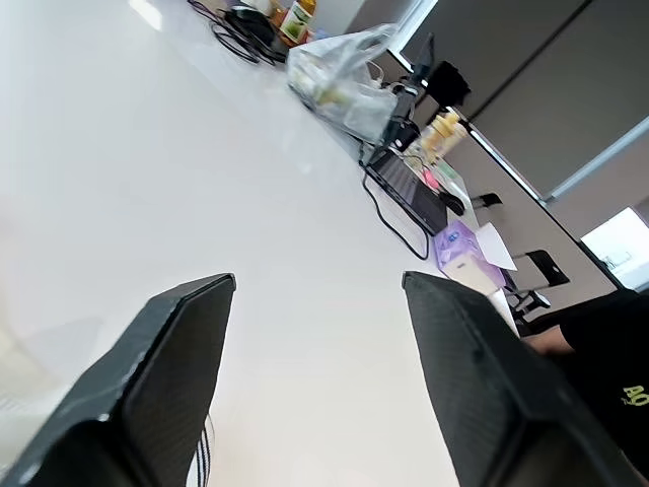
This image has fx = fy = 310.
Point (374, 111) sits 640 mm from the camera.
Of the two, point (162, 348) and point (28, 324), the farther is point (28, 324).
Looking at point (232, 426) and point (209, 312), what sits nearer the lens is point (209, 312).
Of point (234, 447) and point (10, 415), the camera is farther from point (234, 447).
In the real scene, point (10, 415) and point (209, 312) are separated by 107 mm, point to point.
